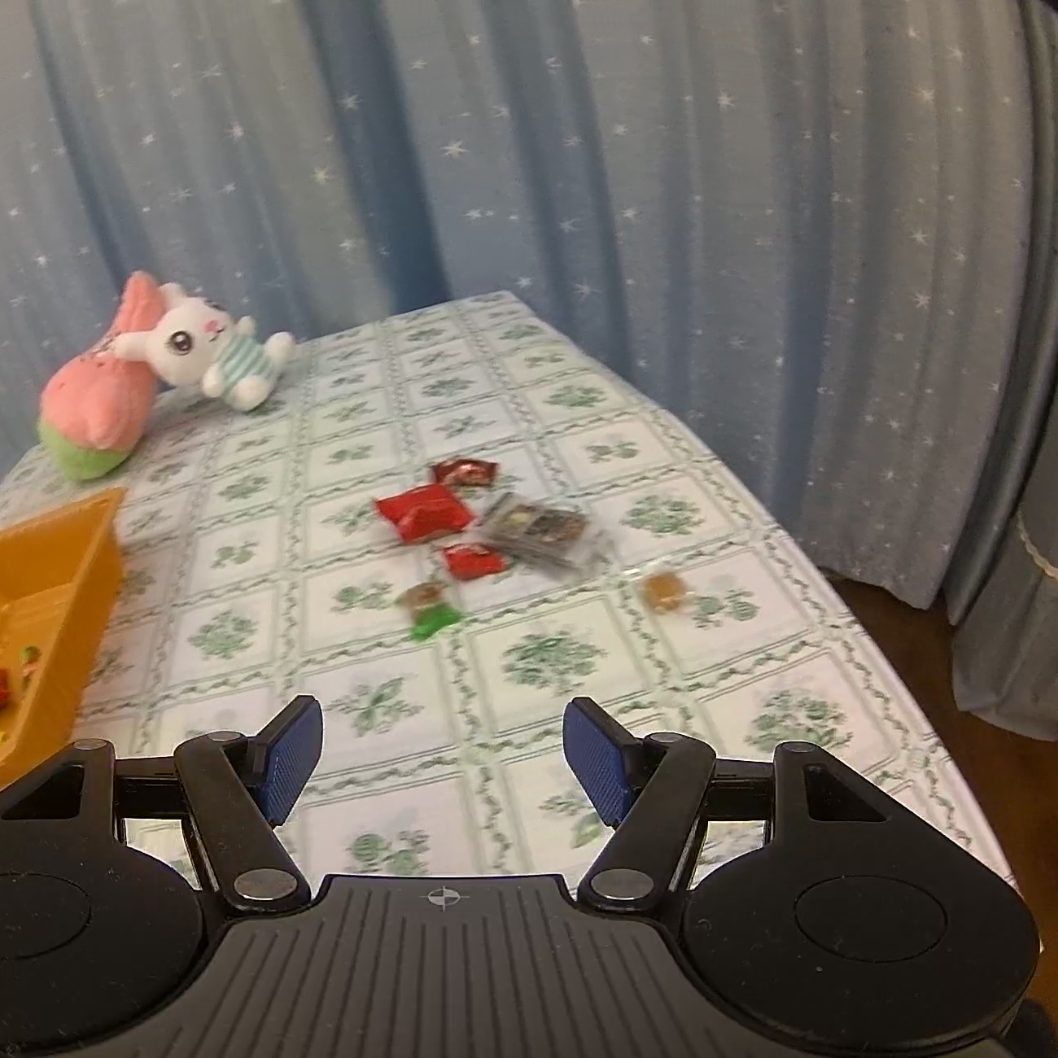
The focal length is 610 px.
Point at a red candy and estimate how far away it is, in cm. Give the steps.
Position in the image: (424, 512)
Opposite edges: (390, 521), (463, 503)
Span in the image = √((463 − 390)² + (521 − 503)²) = 75 px
Physical span ≈ 5.0 cm
Depth = focal length × physical span ÷ span in the image = 610 × 5.0 ÷ 75 = 40.7 cm
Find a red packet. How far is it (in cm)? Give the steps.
Position in the image: (469, 560)
Opposite edges: (447, 566), (500, 553)
Span in the image = √((500 − 447)² + (566 − 553)²) = 55 px
Physical span ≈ 3.6 cm
Depth = focal length × physical span ÷ span in the image = 610 × 3.6 ÷ 55 = 39.9 cm
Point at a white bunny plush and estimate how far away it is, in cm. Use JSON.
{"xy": [193, 347], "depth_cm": 58.8}
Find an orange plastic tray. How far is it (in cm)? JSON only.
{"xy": [39, 582], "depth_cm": 47.4}
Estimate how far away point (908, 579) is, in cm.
105.4
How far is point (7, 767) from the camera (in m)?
0.258
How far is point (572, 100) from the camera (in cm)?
64.8
